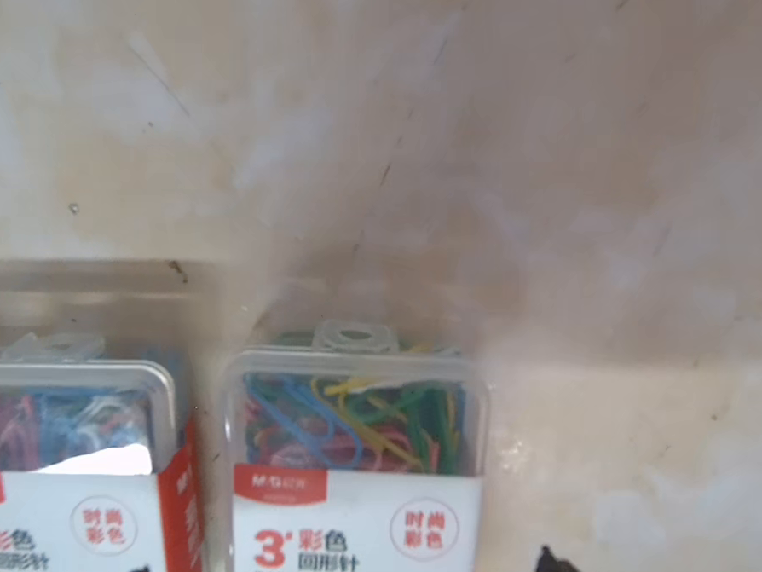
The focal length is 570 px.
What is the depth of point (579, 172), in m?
0.118
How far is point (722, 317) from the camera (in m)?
0.124
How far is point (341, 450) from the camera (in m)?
0.110
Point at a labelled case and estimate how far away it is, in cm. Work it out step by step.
Pixel: (351, 417)
Edges: (234, 497), (478, 510)
Span in the image = √((478 − 234)² + (510 − 497)²) = 244 px
Real span ≈ 4.7 cm
Distance = focal length × real span / span in the image = 570 × 4.7 / 244 = 11.0 cm
